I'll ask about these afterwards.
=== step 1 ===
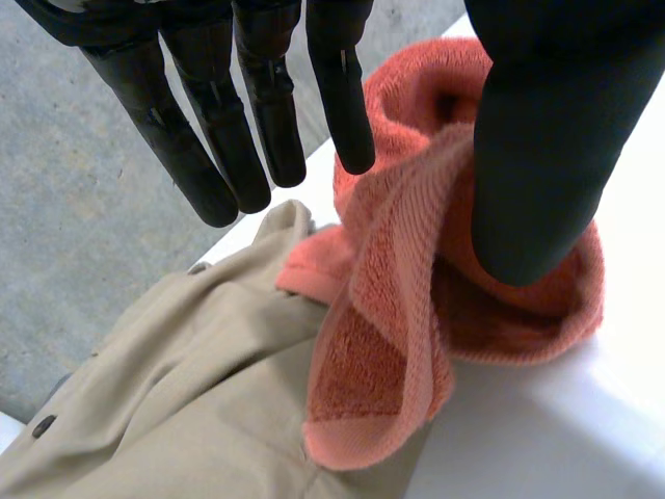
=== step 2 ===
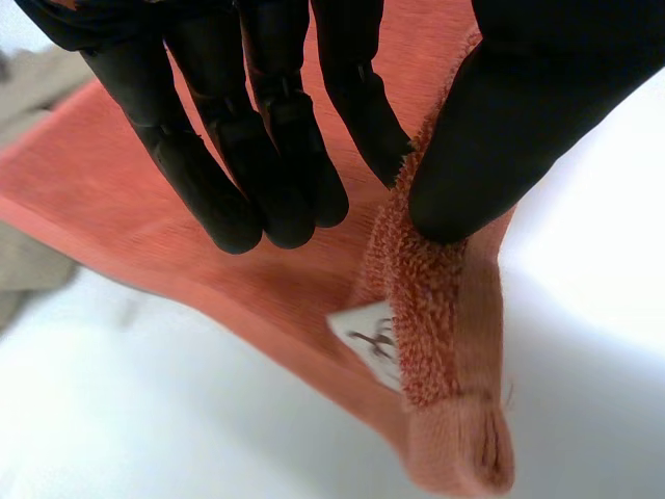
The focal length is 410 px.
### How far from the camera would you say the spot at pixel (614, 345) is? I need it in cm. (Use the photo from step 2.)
18.9 cm

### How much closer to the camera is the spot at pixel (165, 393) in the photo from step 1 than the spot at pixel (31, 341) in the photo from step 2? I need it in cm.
5.8 cm

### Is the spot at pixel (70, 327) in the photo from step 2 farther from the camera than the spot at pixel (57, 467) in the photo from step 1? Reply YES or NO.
YES

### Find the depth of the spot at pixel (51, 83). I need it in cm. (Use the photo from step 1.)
46.8 cm

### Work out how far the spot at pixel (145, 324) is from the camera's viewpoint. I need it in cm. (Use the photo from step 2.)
23.1 cm

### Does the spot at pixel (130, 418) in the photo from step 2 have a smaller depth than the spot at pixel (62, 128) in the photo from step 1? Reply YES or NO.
YES

